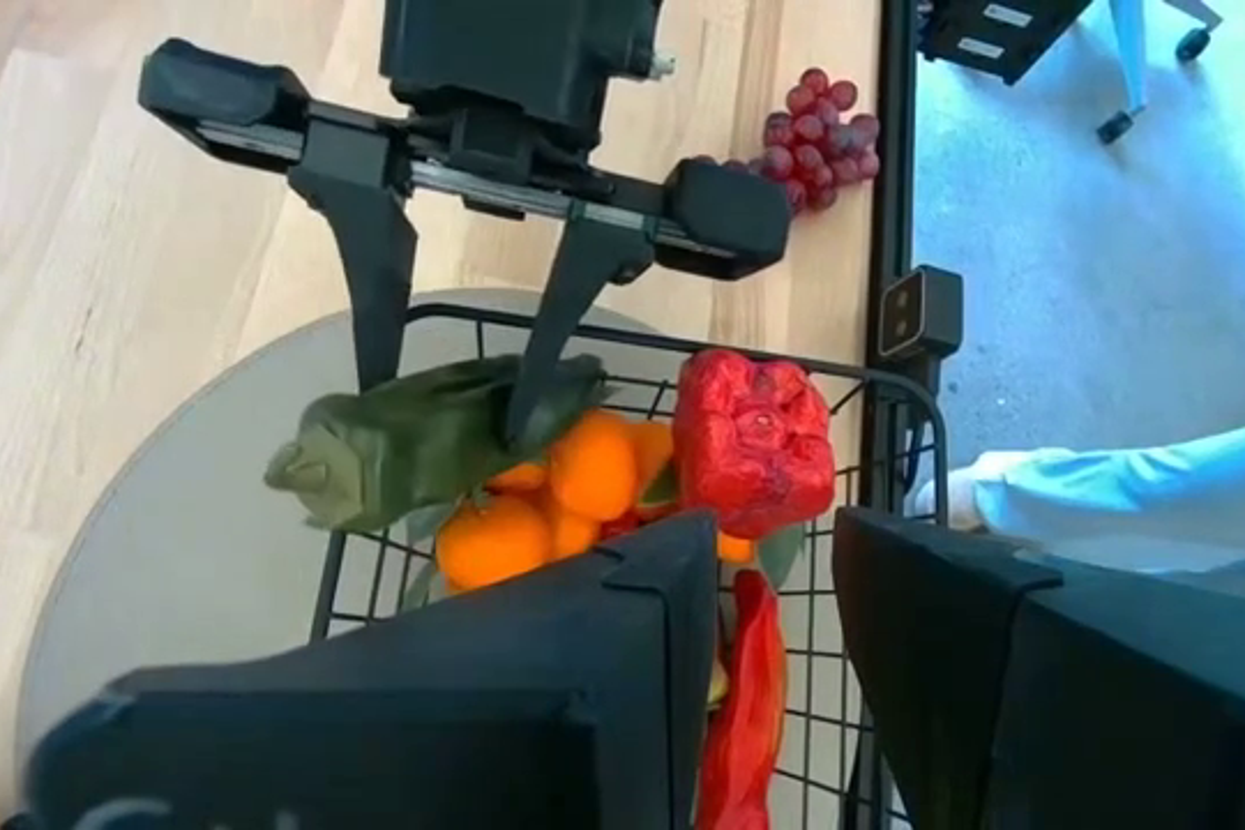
Prompt: Any idea how wide the red pepper @ (752, 450) is?
a: 24 centimetres
b: 6 centimetres
c: 12 centimetres
d: 50 centimetres
Response: b

Prompt: Along the viewing direction, how far away is the red pepper @ (752, 450)?
a: 27 centimetres
b: 19 centimetres
Response: a

